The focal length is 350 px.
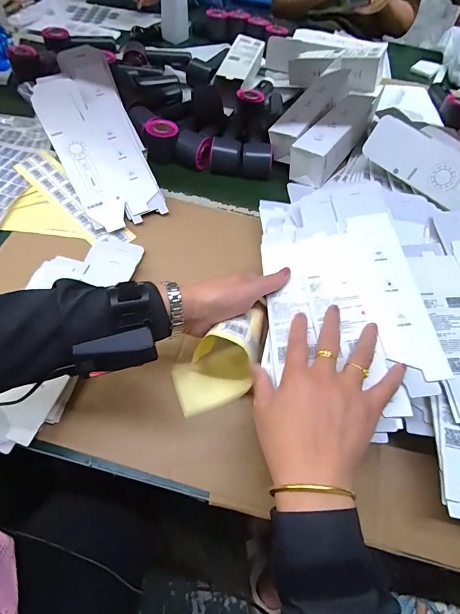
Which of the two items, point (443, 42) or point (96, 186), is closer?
point (96, 186)

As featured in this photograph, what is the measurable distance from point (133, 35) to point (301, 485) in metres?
1.076

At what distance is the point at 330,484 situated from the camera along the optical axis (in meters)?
0.255

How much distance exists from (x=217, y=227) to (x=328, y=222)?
0.618ft

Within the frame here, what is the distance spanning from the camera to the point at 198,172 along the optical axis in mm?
662

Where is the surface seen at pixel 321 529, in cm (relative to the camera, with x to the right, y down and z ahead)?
(6.2, 15.1, 23.7)

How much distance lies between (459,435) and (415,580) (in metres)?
0.299

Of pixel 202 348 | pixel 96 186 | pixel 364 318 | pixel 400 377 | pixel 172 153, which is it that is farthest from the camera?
pixel 172 153

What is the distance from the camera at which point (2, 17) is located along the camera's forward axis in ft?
3.005

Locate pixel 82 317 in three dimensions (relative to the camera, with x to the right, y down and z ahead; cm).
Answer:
(-13.4, 1.0, 31.7)

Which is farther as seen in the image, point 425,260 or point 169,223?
point 169,223

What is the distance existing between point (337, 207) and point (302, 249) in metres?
0.077

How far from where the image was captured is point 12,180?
584 millimetres

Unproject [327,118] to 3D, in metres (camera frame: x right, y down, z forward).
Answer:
(0.167, -0.322, 0.599)

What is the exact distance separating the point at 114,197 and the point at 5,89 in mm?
452

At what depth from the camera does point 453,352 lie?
0.389 meters

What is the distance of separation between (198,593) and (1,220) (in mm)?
979

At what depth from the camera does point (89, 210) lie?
1.792 feet

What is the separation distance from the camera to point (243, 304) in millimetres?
377

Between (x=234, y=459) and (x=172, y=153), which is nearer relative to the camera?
(x=234, y=459)

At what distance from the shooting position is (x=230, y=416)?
0.418 meters

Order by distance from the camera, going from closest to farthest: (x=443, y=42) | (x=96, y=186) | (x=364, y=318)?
(x=364, y=318) → (x=96, y=186) → (x=443, y=42)

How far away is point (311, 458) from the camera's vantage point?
0.267 meters
